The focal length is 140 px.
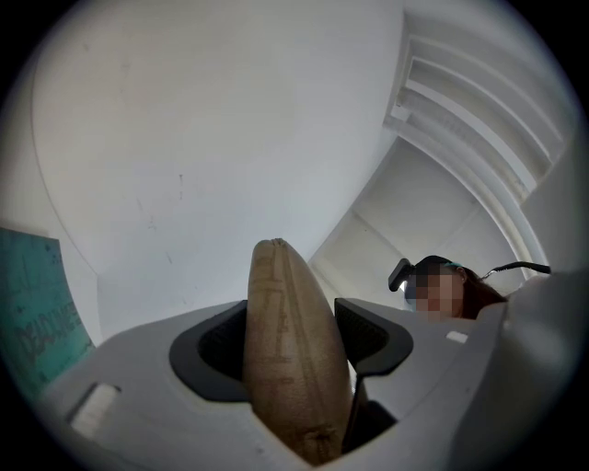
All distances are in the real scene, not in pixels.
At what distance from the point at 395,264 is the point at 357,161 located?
2.021 meters

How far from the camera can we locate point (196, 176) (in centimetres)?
29.2

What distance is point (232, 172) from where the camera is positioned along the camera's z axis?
1.170 ft

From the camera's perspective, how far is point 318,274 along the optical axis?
3.178m

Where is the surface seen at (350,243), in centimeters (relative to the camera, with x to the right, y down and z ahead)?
(106.5, 18.8, 249.3)

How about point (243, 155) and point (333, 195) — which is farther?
point (333, 195)

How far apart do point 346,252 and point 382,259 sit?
0.680 metres

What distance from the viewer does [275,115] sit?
0.305m

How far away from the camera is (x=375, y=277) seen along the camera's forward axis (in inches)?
89.48

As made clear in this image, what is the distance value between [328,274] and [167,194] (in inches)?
122.27

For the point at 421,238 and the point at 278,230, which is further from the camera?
the point at 421,238

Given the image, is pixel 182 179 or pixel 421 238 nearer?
pixel 182 179

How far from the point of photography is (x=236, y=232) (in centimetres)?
55.2

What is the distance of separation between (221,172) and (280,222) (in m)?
0.432

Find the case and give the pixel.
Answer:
(291,360)

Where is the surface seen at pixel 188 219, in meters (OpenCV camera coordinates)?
(-0.313, -0.042, 0.355)

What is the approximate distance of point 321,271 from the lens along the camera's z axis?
3102mm

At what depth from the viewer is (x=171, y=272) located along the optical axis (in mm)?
434
